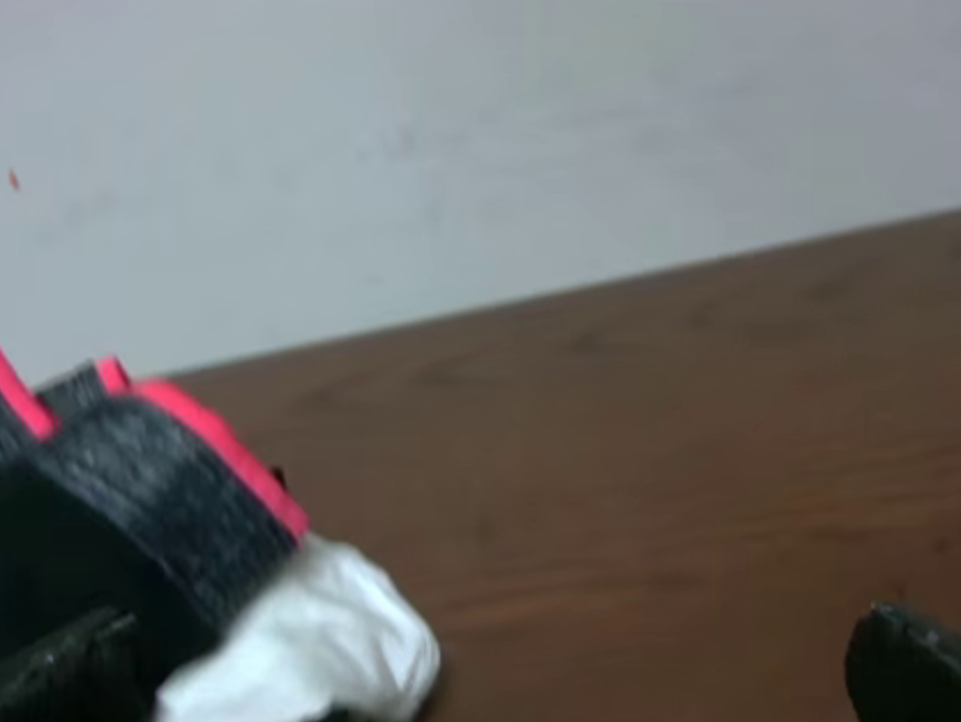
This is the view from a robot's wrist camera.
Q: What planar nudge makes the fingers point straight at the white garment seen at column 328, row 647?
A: 5.6 cm to the left, 11.4 cm down.
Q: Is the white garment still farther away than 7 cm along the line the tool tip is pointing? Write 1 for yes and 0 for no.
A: 1
